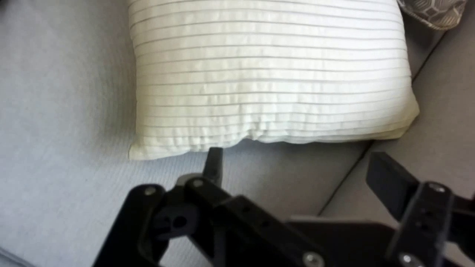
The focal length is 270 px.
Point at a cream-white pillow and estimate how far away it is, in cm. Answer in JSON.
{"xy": [268, 82], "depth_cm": 33.1}
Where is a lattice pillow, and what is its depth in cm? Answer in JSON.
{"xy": [435, 11], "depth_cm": 43.9}
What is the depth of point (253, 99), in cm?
33.5
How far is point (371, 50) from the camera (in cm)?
35.8
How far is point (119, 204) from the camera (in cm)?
40.9
